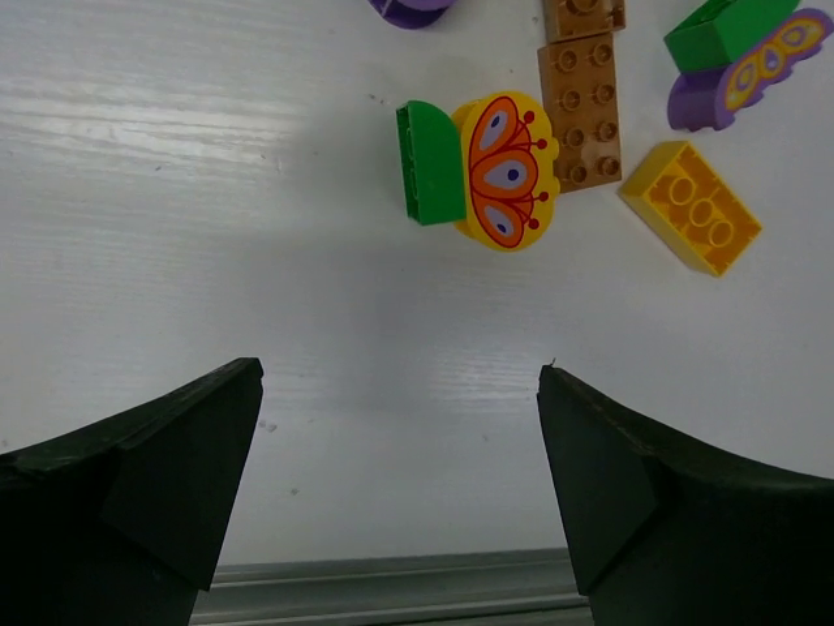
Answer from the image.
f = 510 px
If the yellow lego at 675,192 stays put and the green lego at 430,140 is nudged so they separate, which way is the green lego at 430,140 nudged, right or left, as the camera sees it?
left
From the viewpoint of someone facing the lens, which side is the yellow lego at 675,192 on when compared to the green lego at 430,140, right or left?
left
